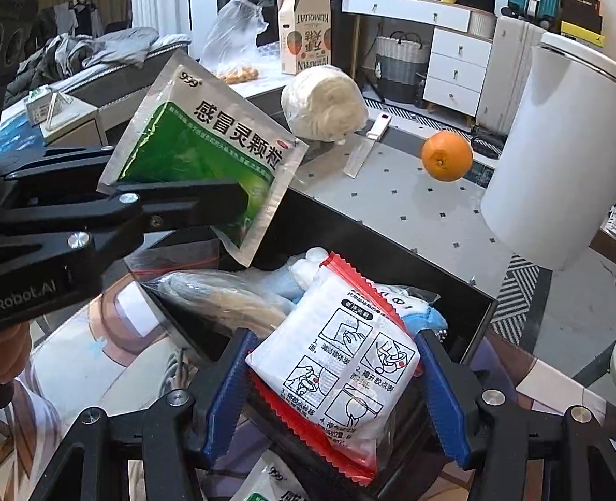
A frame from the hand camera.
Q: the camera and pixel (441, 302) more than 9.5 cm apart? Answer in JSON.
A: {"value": true}
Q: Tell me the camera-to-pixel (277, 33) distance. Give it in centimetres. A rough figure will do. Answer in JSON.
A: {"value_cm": 105}
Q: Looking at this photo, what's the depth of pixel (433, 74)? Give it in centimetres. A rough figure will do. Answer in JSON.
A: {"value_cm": 156}
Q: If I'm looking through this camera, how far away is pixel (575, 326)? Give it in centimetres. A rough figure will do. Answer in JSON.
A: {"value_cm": 21}
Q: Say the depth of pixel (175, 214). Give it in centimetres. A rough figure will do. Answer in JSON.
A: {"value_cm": 11}
